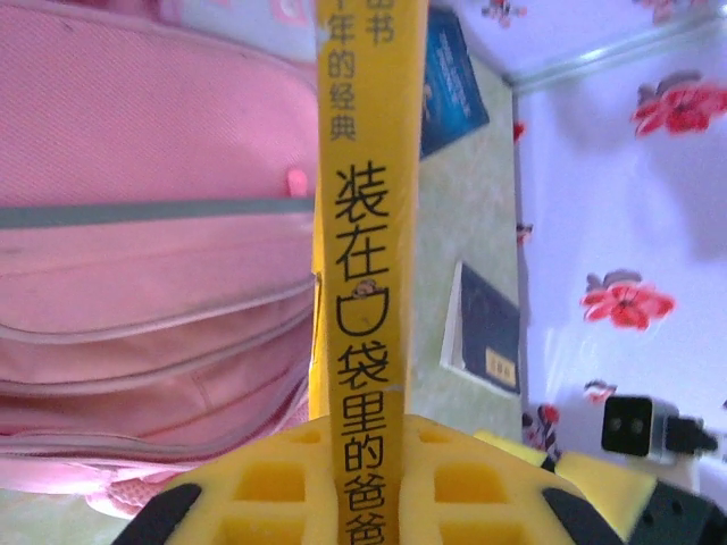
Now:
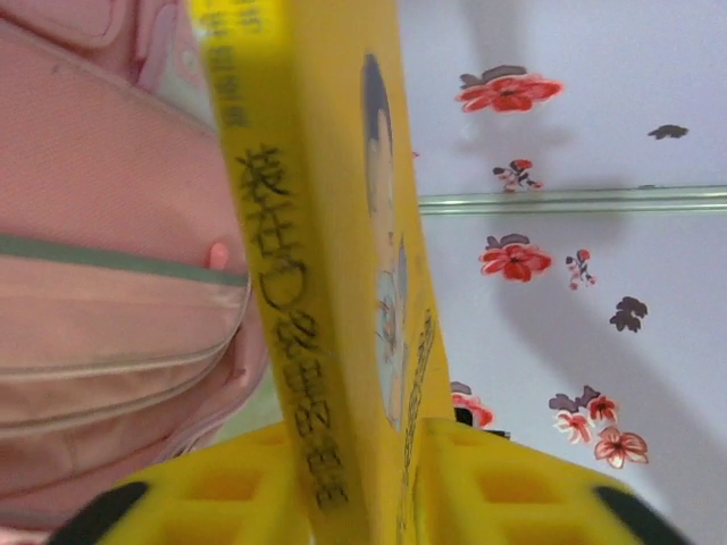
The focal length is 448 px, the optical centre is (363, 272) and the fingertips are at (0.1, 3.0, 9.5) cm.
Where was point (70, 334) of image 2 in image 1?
[161, 286]
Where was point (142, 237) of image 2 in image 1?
[209, 179]
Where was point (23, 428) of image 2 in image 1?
[148, 376]
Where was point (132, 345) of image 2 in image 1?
[224, 288]
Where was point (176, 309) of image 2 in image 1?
[262, 245]
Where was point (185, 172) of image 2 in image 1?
[238, 100]
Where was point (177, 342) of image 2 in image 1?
[272, 277]
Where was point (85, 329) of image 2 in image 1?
[174, 279]
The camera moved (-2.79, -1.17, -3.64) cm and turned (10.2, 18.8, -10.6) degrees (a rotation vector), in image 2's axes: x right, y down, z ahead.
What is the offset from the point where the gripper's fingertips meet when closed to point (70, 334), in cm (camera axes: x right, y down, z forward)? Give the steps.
In image 1: (161, 286)
Lens distortion: small
With the camera's turn undone = (161, 286) rotated by (-10.2, -18.8, 10.6) degrees = (-68, 317)
Shift in x = -68 − 70 = -138 px
Pixels from centre = -68 − 363 = -431 px
Depth = (focal length × move right − pixels from centre × move ahead) / shift = (448 × (-2.79) − (-431) × (-3.64)) / (-138) = (-1249.92 − 1568.84) / (-138) = -2818.76 / (-138) = 20.4 cm
Right of the camera ≈ -13.5 cm
Down from the camera ≈ 2.9 cm
From the fingertips = (right, down, depth) − fingertips = (-13.5, 2.9, 20.4) − (0.1, 3.0, 9.5) = (-13.6, -0.1, 10.9) cm
Is that point where the fingertips would close? no
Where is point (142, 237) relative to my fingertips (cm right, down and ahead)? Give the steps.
In image 1: (209, 179)
Lens distortion: small
With the camera's turn undone = (209, 179) rotated by (-10.2, -18.8, 10.6) degrees = (42, 205)
Shift in x = 42 − 142 = -100 px
Pixels from centre = 42 − 363 = -321 px
Depth = (focal length × move right − pixels from centre × move ahead) / shift = (448 × (-2.79) − (-321) × (-3.64)) / (-100) = (-1249.92 − 1168.44) / (-100) = -2418.36 / (-100) = 24.2 cm
Right of the camera = (x − centre x) × depth / focal length = (142 − 363) × 24.2 / 448 = -11.9 cm
Down from the camera = (y − centre y) × depth / focal length = (237 − 272) × 24.2 / 448 = -1.9 cm
From the fingertips = (right, down, depth) − fingertips = (-11.9, -1.9, 24.2) − (0.1, 3.0, 9.5) = (-12.0, -4.9, 14.7) cm
Is that point where the fingertips would close? no
